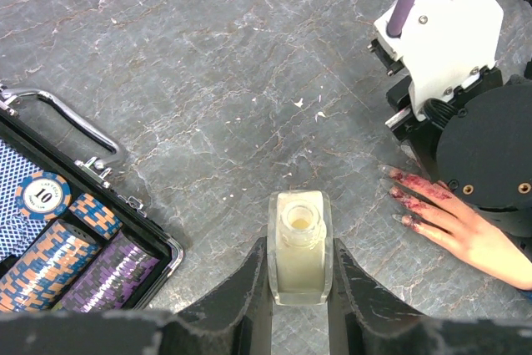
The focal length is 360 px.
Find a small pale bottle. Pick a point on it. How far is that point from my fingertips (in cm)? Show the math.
Where the fingertips would meet: at (302, 246), depth ≈ 14.9 cm
Small pale bottle: at (300, 241), depth ≈ 11.7 cm
Forward = object depth − fingertip depth = 11.7 − 14.9 = -3.2 cm
Right of the fingertips ≈ 0.0 cm
Down from the fingertips ≈ -0.6 cm
Total distance = √(forward² + right² + down²) = √((-3.2)² + 0.0² + (-0.6)²) = 3.3 cm
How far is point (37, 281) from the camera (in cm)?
26.5
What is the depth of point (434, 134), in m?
0.256
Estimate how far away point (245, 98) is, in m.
0.363
